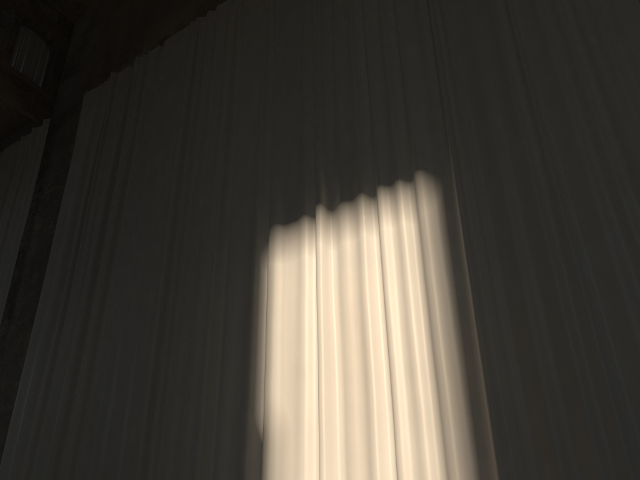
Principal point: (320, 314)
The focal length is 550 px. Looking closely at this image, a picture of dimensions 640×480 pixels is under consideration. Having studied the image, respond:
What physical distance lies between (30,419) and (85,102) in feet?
17.9

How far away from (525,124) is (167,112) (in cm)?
517

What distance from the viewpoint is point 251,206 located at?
5996 mm

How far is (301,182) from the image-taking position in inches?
222

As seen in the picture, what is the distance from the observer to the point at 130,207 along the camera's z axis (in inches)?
290

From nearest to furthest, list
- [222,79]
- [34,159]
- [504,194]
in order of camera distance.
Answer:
[504,194], [222,79], [34,159]

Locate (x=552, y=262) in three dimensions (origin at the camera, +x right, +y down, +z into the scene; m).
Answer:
(1.65, -0.37, 3.90)

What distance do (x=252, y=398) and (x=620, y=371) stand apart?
9.76ft

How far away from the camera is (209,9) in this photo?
27.6 feet

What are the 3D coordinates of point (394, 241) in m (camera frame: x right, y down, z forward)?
(0.65, -0.63, 4.78)

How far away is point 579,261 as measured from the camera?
3805mm

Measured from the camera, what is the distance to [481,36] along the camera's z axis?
504 cm

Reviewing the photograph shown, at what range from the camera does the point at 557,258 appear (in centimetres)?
391

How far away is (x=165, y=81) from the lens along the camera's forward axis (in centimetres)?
801

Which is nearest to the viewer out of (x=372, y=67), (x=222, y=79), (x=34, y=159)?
(x=372, y=67)

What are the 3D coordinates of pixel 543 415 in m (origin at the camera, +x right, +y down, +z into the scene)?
(1.46, 0.66, 3.58)

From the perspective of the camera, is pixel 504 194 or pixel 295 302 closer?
pixel 504 194

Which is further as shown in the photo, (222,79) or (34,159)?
(34,159)

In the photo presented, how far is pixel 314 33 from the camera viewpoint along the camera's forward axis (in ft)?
20.9

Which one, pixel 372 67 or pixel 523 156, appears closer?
pixel 523 156

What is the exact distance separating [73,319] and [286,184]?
3.47 metres

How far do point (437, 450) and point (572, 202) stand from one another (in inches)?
82.0

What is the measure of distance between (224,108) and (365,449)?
4.85m
